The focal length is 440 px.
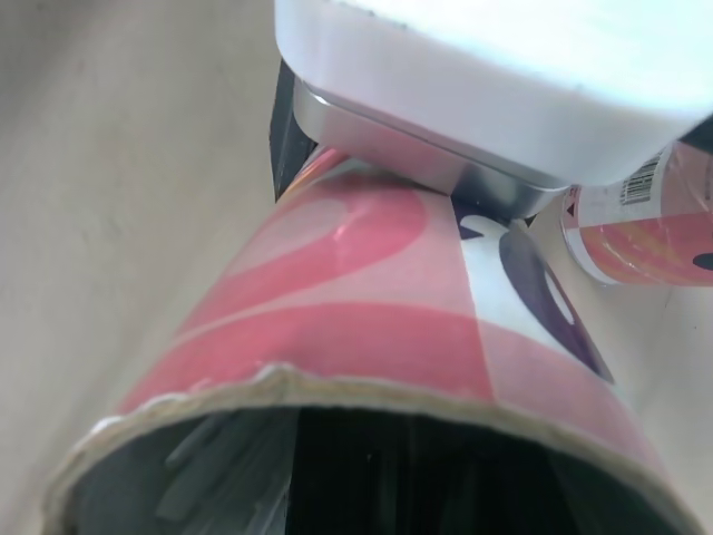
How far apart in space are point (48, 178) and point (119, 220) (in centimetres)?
2.7

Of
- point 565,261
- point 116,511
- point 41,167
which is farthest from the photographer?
point 565,261

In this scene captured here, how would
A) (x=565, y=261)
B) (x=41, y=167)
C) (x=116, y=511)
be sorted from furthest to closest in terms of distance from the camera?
(x=565, y=261) → (x=41, y=167) → (x=116, y=511)

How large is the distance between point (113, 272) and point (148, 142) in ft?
0.16

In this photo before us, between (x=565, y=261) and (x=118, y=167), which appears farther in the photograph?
(x=565, y=261)

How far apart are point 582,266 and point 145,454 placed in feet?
0.67

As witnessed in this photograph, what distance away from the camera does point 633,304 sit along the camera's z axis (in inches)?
8.56

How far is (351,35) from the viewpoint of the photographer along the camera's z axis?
5.1 centimetres

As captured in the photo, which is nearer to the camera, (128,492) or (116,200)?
(128,492)

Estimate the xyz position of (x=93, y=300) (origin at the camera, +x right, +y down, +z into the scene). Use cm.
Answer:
(-9.4, 1.1, 15.4)

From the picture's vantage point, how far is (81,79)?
153 millimetres

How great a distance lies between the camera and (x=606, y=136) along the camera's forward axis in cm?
5.1

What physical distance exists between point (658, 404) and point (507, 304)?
229 millimetres

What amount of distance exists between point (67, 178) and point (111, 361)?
0.07 m

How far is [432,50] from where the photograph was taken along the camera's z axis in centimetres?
4.9

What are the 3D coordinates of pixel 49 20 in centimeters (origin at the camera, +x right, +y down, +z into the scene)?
(-10.8, -8.7, 15.1)

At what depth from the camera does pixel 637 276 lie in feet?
0.60

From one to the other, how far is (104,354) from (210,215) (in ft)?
0.21

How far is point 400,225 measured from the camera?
0.06 meters

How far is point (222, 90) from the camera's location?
0.17m

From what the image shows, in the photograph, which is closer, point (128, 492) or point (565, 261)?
point (128, 492)

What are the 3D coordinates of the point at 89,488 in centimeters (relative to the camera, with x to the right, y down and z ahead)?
(-3.4, 2.8, 5.5)

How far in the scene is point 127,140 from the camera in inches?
6.19
